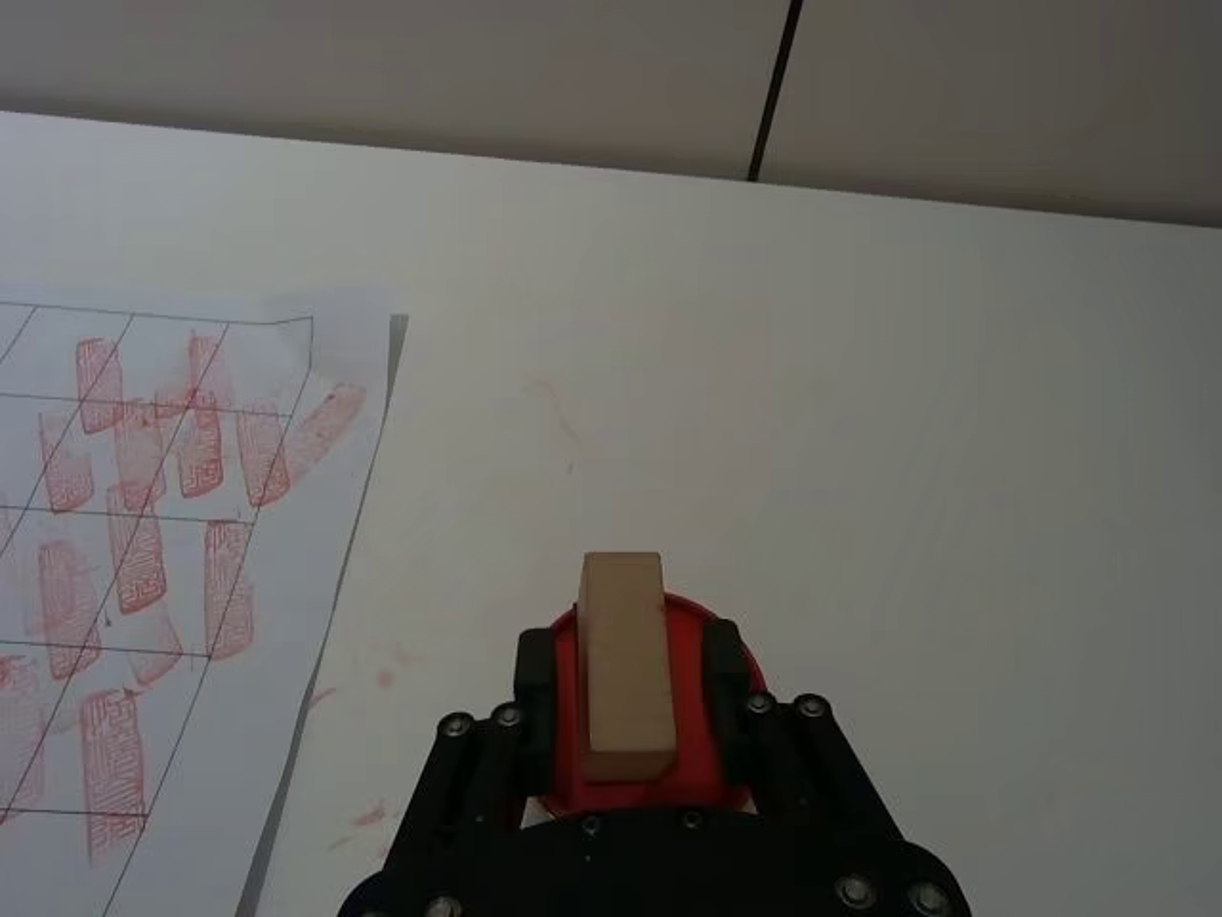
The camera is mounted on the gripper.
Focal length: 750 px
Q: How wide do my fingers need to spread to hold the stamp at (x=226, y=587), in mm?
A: 14 millimeters.
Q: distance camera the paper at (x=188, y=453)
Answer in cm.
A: 24.1 centimeters.
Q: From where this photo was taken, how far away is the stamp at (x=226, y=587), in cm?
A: 22.2 centimeters.
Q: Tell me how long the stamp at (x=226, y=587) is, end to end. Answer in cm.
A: 4.1 centimeters.
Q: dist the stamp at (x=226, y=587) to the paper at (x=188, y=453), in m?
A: 0.049 meters.
